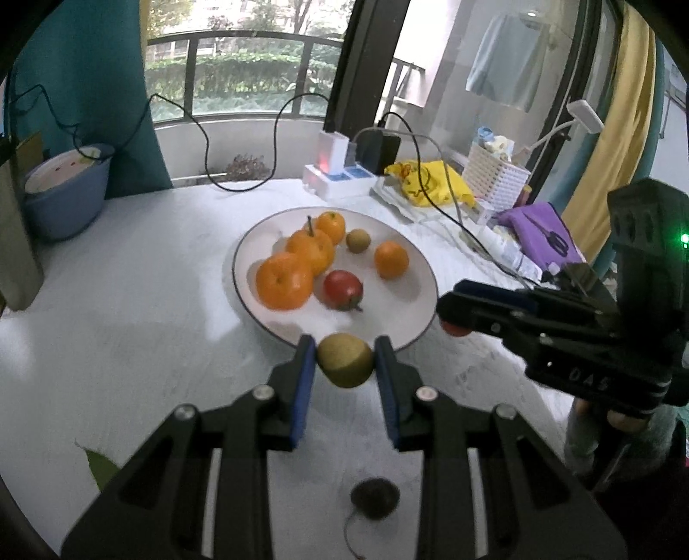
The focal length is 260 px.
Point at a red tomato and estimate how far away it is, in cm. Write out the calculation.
Location: (343, 290)
Edge pixels: (321, 285), (362, 295)
Size in pixels = √((362 - 321)² + (295 - 285)²) = 42 px
Physical size ≈ 3.3 cm
Distance = focal length × physical size / size in pixels = 260 × 3.3 / 42 = 20.4 cm
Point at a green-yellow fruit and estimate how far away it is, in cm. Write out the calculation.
Location: (345, 361)
Edge pixels: (333, 334), (359, 385)
Size in pixels = √((359 - 333)² + (385 - 334)²) = 57 px
Physical size ≈ 2.6 cm
Distance = focal length × physical size / size in pixels = 260 × 2.6 / 57 = 11.9 cm
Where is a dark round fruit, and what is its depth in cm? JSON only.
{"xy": [375, 498], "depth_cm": 10.7}
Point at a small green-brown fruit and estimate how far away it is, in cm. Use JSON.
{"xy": [358, 240], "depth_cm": 26.4}
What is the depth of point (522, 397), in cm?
18.8
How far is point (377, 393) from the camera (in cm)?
17.7
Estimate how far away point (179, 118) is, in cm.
124.6
